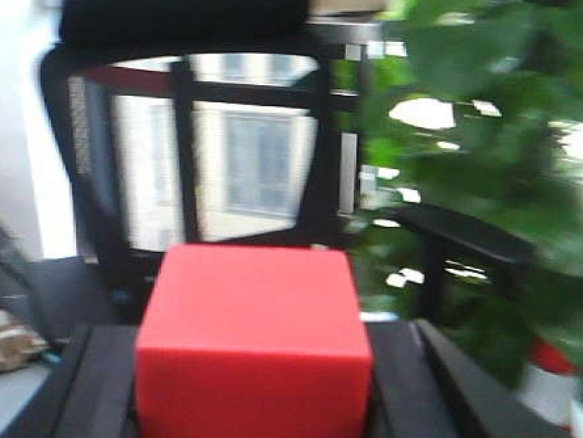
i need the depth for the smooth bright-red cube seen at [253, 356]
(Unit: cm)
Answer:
8.3 cm
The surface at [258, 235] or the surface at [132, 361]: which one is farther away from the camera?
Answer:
the surface at [258, 235]
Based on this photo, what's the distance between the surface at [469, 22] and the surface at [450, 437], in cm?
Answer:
95.0 cm
